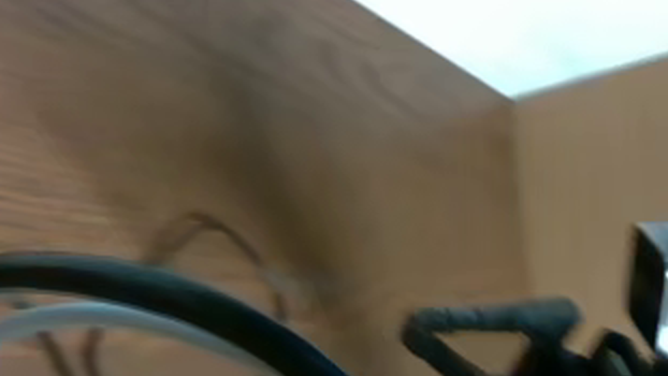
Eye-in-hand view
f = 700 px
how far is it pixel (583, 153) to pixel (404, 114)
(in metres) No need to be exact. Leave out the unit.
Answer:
0.34
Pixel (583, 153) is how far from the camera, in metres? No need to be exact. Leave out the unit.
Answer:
0.99
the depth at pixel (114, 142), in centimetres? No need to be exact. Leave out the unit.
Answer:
49
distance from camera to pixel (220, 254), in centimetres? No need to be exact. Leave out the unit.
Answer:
54
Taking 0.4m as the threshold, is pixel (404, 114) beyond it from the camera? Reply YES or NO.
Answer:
YES
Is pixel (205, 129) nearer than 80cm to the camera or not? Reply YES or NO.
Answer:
YES
